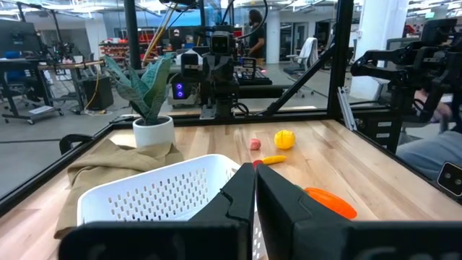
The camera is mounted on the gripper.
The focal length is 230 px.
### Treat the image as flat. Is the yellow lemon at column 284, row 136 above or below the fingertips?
above

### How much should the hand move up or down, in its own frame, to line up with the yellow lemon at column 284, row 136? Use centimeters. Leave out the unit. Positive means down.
13.7

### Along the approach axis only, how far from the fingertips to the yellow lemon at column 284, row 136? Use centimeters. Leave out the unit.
40.2

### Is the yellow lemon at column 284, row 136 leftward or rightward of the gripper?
right

